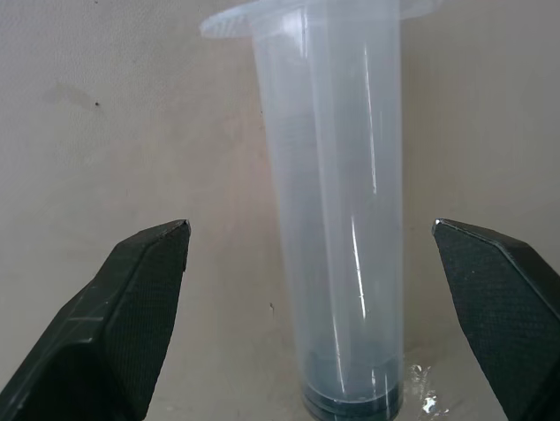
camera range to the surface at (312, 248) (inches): 4.0
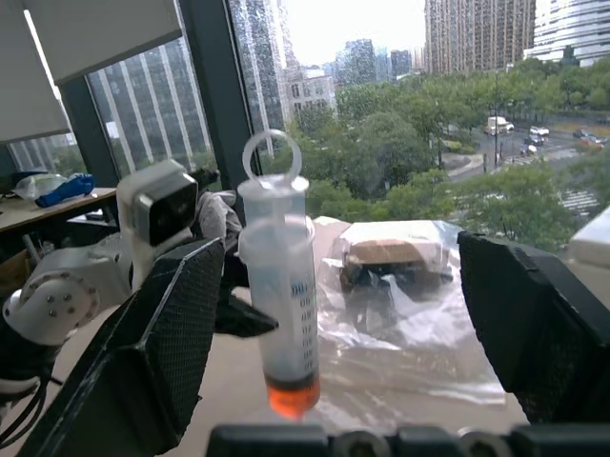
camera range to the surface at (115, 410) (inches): 2.4
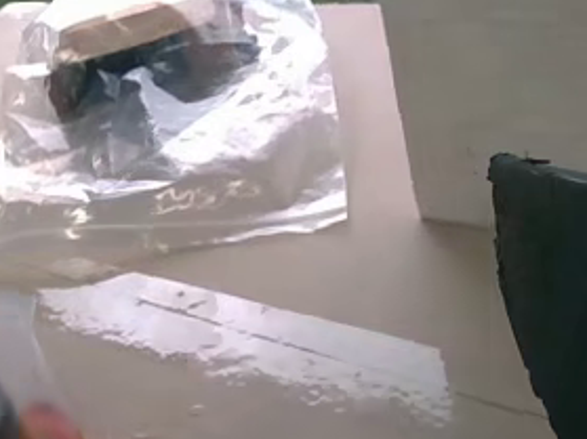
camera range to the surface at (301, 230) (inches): 18.9
